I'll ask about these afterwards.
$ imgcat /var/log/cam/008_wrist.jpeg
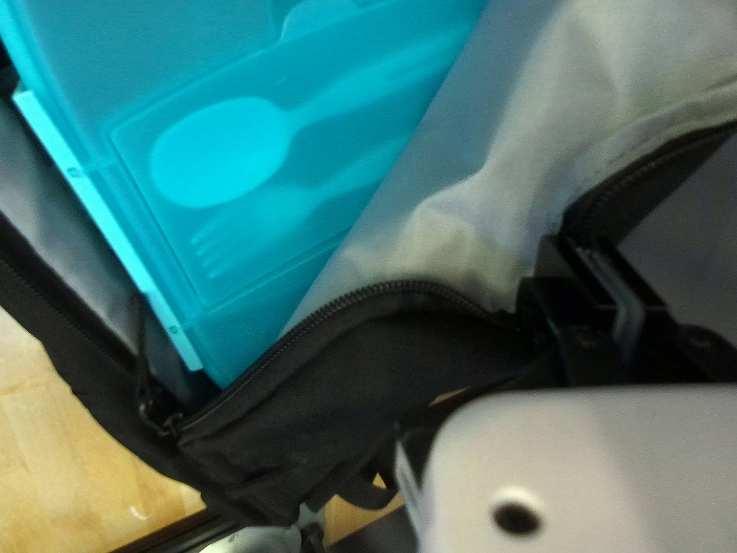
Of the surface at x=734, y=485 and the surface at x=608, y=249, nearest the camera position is the surface at x=734, y=485.
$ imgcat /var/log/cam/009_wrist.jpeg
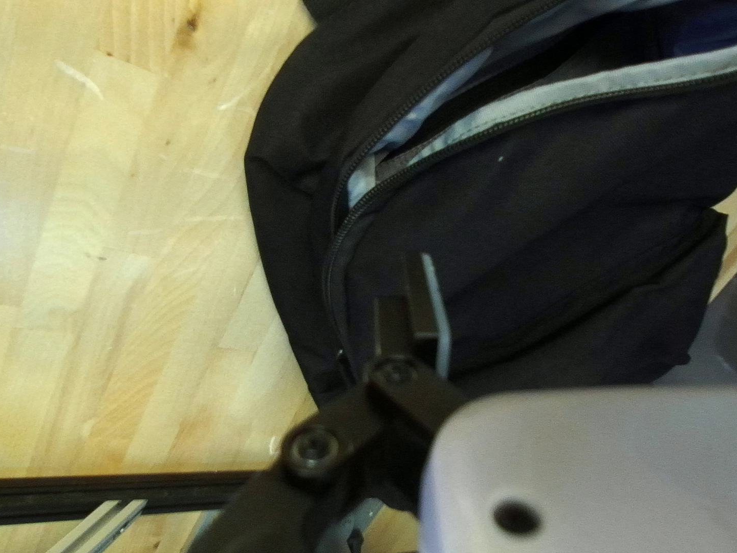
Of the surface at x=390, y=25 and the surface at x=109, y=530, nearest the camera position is the surface at x=390, y=25.
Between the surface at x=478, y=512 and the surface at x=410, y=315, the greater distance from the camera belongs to the surface at x=410, y=315.
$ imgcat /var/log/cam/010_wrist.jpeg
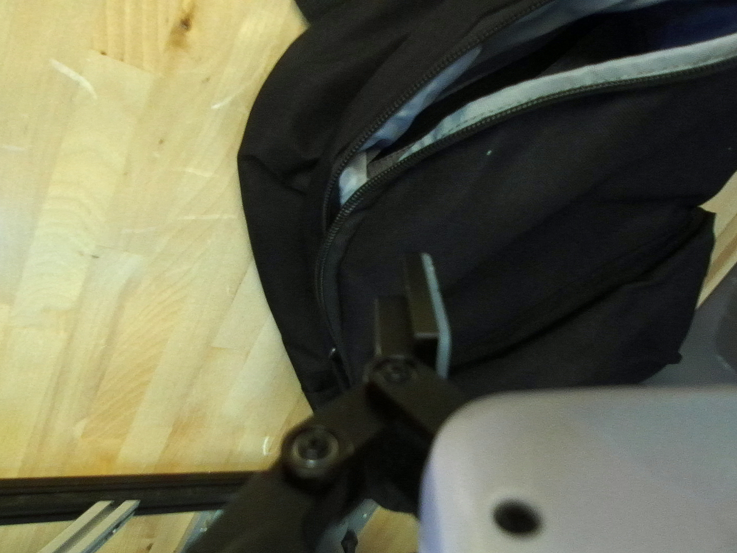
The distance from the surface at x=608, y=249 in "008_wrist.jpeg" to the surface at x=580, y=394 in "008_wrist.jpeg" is 6.8 cm.
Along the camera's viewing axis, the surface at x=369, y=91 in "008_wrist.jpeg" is 21.0 cm out.
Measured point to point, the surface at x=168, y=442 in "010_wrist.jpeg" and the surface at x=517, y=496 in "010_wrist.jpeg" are 36.2 cm apart.
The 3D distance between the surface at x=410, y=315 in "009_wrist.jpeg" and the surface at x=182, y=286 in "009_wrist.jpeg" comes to 21.9 cm.
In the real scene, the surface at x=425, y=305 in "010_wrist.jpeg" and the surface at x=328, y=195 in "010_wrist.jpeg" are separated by 13.9 cm, point to point.
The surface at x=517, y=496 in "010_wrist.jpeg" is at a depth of 7.2 cm.
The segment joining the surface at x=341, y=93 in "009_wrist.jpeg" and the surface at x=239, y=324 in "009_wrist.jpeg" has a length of 16.6 cm.
